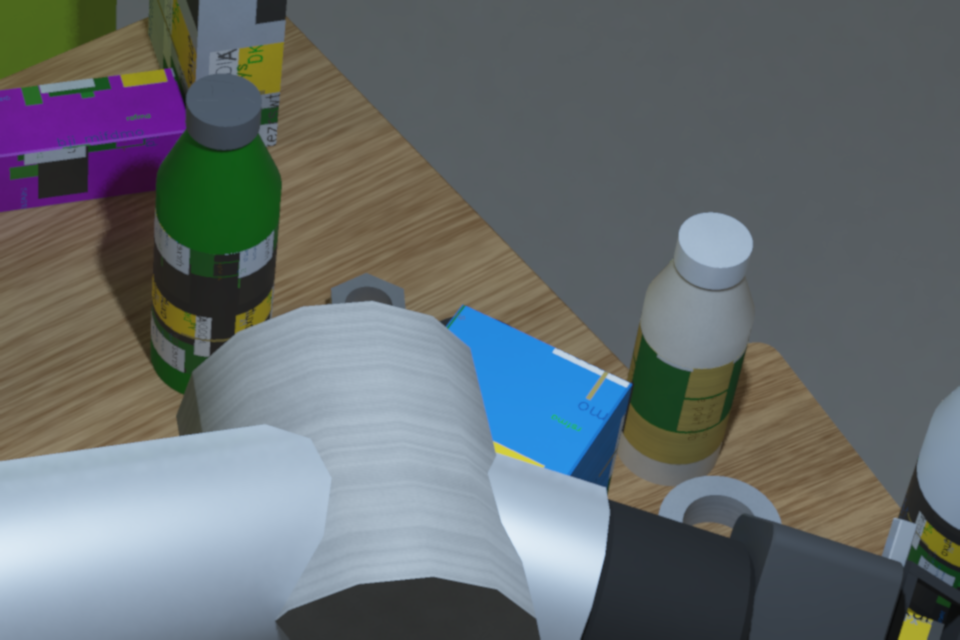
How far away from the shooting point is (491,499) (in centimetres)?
92.7

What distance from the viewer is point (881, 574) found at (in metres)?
0.954

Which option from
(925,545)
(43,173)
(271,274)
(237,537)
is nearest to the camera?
(237,537)

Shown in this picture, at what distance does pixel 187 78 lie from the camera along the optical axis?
4.541 ft

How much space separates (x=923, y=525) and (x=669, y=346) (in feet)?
0.442

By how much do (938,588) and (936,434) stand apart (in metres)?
0.187

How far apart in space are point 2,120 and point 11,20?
0.864ft

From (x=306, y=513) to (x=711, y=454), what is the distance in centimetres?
43.5

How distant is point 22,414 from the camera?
1297 mm

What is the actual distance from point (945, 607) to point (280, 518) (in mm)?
394

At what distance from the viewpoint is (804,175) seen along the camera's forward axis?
255.6 cm

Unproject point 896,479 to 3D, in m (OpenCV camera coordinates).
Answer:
(0.320, 0.123, 2.349)

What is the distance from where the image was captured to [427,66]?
2595 millimetres

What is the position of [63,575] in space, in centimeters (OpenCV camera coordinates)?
(-11.3, 7.0, 83.1)

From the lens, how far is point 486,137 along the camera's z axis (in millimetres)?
2546

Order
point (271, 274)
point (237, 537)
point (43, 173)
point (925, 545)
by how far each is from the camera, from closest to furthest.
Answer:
point (237, 537), point (925, 545), point (271, 274), point (43, 173)

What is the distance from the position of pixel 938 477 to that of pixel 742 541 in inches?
7.71

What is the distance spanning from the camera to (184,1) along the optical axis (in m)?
1.362

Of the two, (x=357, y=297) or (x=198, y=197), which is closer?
(x=198, y=197)

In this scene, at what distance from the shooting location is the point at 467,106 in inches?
101.11

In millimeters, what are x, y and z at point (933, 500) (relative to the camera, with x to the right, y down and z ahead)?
(173, 69, 1163)

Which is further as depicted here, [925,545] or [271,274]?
[271,274]
